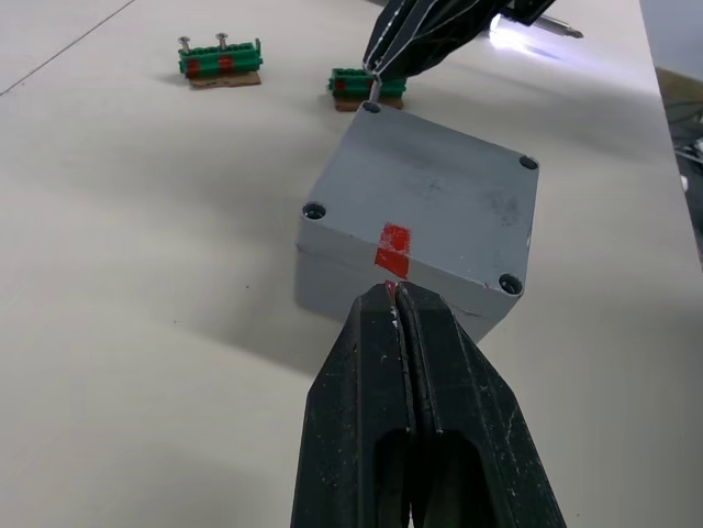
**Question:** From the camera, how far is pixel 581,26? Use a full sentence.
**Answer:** The camera is separated from pixel 581,26 by 408 millimeters.

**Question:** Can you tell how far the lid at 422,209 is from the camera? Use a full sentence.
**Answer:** The lid at 422,209 appears at a camera distance of 153 millimeters.

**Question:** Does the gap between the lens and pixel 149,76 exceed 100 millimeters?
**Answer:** Yes.

